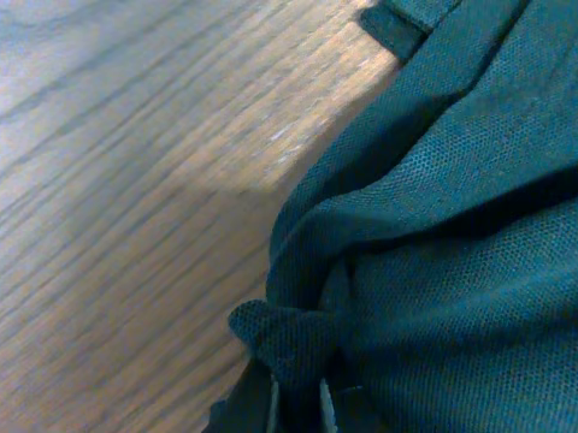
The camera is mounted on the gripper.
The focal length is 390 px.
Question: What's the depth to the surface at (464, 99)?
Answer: 10.3 cm

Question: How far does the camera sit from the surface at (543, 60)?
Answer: 10.5 cm

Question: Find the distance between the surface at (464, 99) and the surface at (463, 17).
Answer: 2.7 cm

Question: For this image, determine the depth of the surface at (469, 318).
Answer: 9.4 cm

